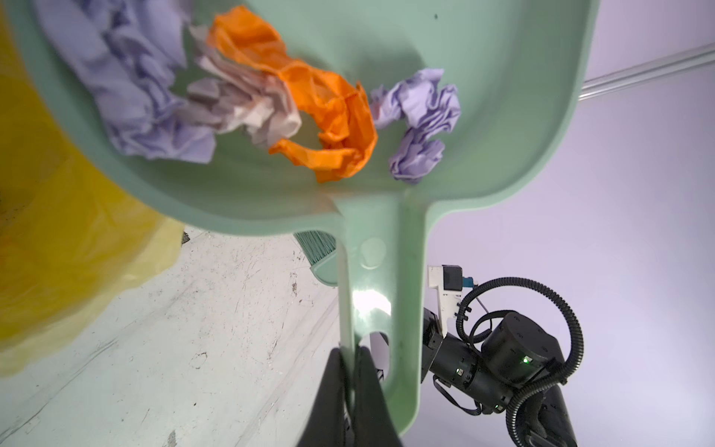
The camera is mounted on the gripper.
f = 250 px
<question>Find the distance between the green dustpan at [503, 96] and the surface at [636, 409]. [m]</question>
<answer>0.891 m.</answer>
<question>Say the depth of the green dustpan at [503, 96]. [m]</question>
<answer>0.097 m.</answer>
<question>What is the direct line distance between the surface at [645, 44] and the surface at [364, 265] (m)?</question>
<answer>0.922 m.</answer>
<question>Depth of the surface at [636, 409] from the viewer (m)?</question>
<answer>0.579 m.</answer>
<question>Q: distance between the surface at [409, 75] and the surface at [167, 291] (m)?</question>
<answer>0.383 m.</answer>
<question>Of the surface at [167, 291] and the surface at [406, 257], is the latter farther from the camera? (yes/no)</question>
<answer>No.</answer>
